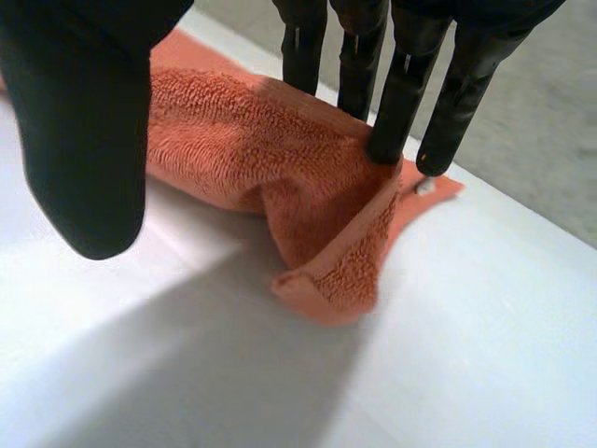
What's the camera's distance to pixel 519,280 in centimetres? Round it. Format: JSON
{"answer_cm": 40}

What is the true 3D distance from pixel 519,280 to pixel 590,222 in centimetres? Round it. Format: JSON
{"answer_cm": 26}

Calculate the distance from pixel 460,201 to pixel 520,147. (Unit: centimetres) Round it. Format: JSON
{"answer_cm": 16}

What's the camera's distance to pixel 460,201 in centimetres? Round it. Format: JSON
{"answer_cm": 50}

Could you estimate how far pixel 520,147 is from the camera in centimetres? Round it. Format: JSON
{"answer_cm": 56}

